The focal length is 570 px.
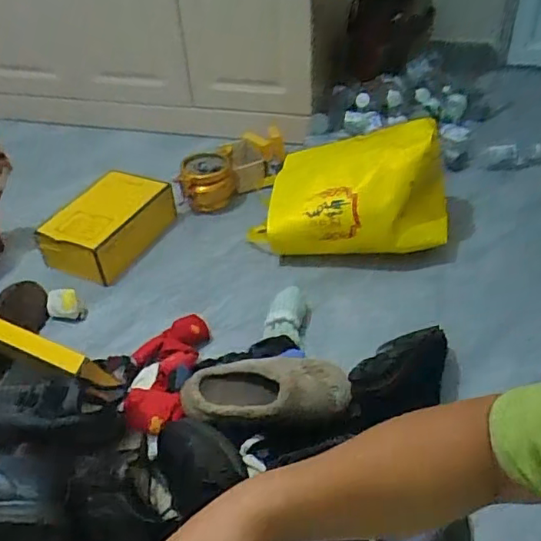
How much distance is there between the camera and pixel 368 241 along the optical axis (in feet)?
3.912

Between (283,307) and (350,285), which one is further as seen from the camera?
(350,285)

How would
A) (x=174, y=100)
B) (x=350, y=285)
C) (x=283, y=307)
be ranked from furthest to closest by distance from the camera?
(x=174, y=100) → (x=350, y=285) → (x=283, y=307)

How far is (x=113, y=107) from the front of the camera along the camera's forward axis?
1.771 m

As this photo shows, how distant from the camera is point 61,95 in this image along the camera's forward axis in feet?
5.918

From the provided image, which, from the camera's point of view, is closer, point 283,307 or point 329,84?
point 283,307

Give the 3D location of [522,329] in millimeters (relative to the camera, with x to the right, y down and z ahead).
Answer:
(475, 111, 1073)

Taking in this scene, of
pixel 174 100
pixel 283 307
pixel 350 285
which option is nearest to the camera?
pixel 283 307

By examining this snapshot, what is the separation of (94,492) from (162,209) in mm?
698

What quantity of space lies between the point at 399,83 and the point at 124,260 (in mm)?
986

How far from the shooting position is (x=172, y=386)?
0.892 metres

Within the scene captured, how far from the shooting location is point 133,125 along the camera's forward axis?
5.771 feet

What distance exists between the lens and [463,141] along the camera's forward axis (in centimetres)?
154.7

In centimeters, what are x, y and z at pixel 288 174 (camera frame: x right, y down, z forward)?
(4.0, -21.2, 126.5)

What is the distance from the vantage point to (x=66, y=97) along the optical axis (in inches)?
70.84

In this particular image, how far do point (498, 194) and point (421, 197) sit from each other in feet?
1.233

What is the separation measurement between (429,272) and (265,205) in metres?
0.453

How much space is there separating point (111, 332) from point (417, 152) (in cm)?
71.3

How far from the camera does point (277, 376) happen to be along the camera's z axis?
34.66 inches

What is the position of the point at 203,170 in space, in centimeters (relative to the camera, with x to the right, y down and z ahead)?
(-16.2, -23.9, 137.1)

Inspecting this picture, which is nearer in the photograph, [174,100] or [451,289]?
[451,289]

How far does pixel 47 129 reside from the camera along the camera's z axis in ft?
5.830

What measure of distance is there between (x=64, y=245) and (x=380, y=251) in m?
0.682
